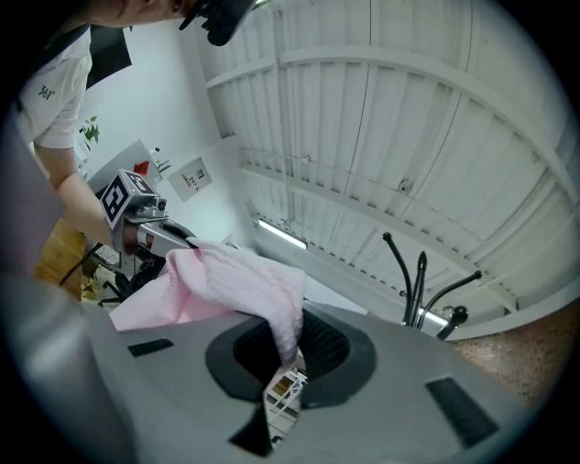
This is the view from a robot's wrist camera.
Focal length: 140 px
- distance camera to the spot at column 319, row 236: 261.0cm.
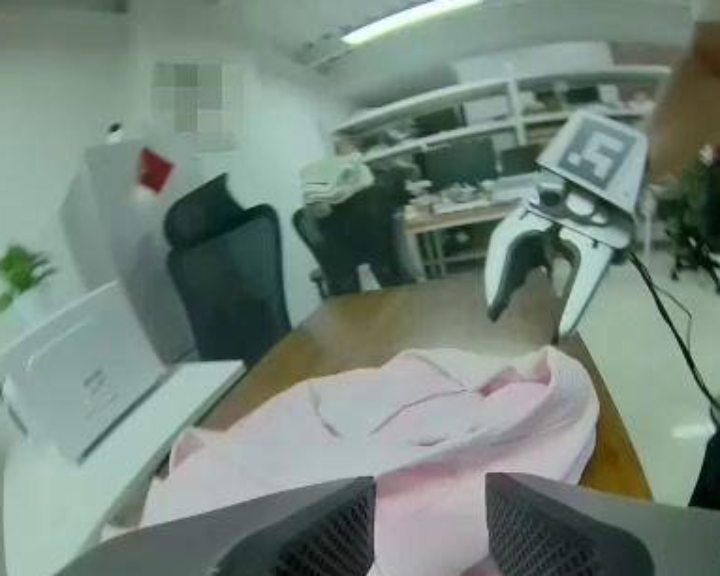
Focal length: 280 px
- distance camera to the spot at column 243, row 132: 187.1cm.
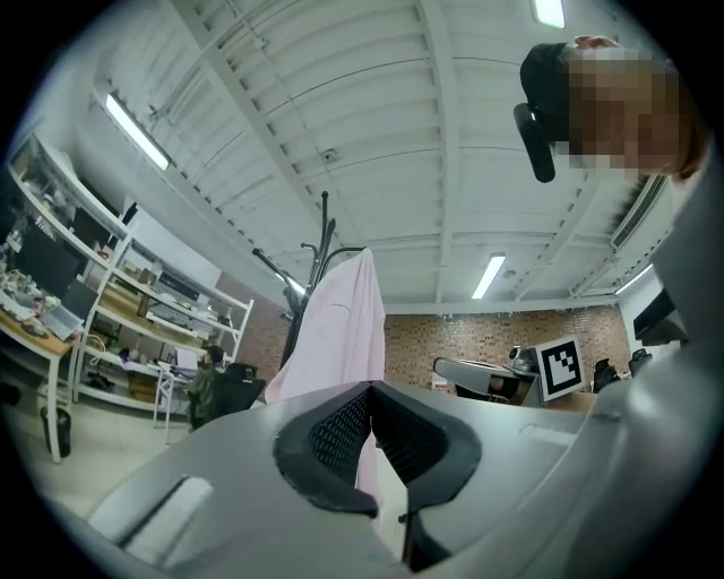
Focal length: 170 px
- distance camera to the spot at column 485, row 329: 274.6cm.
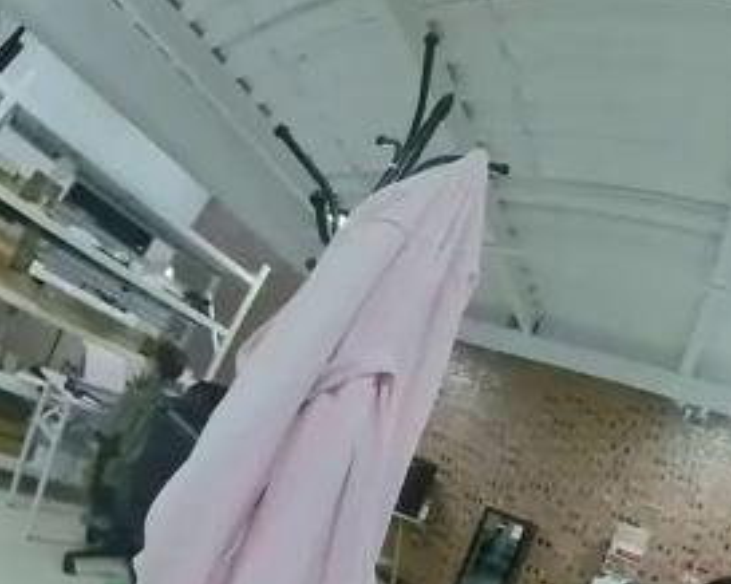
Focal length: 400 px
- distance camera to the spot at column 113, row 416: 176.2cm.
